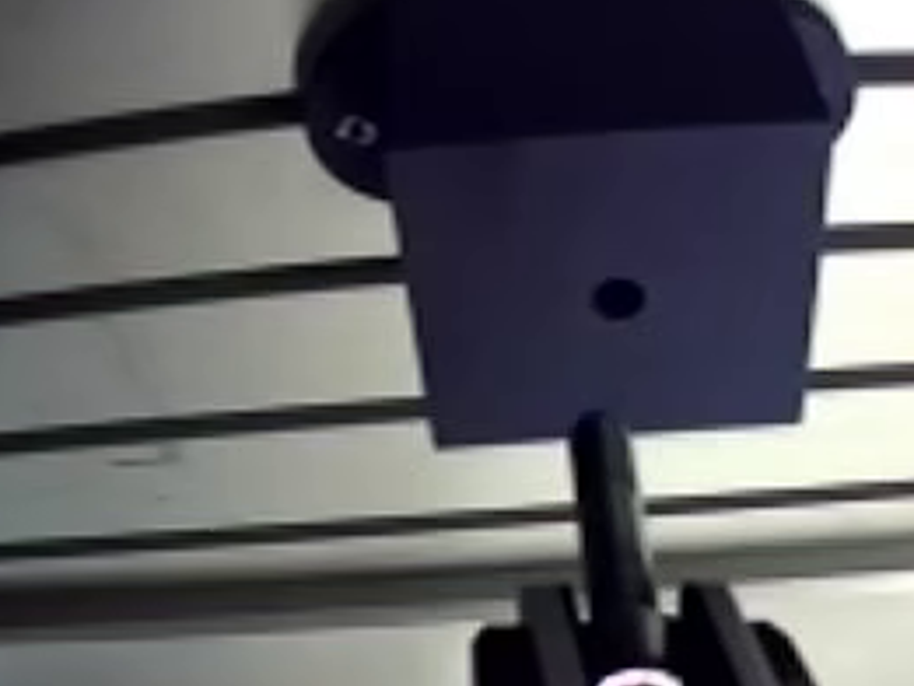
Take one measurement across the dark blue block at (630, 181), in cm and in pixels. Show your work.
Real size ≈ 7.4 cm
Edges: (387, 199), (827, 168)
Apparent size = √((827 − 387)² + (199 − 168)²) = 441 px
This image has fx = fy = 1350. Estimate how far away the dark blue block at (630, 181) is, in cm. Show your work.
Distance from the camera = focal length × real size / apparent size = 1350 × 7.4 / 441 = 22.7 cm
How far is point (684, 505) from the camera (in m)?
0.397
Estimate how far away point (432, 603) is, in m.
0.419
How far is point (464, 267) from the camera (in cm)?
23.1
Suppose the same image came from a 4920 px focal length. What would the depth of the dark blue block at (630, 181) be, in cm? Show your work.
Distance from the camera = focal length × real size / apparent size = 4920 × 7.4 / 441 = 82.6 cm
